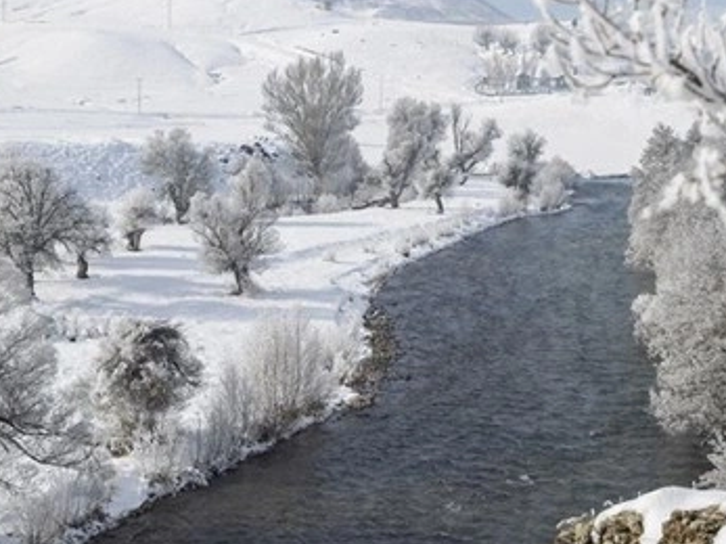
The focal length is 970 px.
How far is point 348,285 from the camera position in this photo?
153 ft

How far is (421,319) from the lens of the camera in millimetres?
40540

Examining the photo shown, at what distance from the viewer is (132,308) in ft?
137

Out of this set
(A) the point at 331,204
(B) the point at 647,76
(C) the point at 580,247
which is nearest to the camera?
(B) the point at 647,76

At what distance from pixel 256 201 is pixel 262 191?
3.97 ft

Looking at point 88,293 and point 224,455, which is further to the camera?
point 88,293

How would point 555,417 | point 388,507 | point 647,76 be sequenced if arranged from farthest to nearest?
1. point 555,417
2. point 388,507
3. point 647,76

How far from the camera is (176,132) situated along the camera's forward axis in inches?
2785

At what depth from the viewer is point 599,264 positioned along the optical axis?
50.7 metres

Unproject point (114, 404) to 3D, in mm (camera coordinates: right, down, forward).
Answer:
(-6704, 3588, 26948)

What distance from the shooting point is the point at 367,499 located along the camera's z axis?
23718 mm

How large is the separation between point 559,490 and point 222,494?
8286 mm

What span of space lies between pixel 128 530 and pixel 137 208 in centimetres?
3473

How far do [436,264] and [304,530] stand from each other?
1224 inches

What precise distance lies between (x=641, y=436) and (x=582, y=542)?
58.1 ft

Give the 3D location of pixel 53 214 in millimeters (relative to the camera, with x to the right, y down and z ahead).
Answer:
(-14010, -2630, 45234)

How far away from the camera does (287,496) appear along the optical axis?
24180 mm

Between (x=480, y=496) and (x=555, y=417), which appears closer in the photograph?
(x=480, y=496)

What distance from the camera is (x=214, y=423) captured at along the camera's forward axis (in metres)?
26.4

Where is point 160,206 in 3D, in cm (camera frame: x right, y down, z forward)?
(-1481, -485, 7247)

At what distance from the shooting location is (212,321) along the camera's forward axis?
131ft

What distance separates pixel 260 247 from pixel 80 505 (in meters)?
23.8

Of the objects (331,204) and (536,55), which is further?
(331,204)
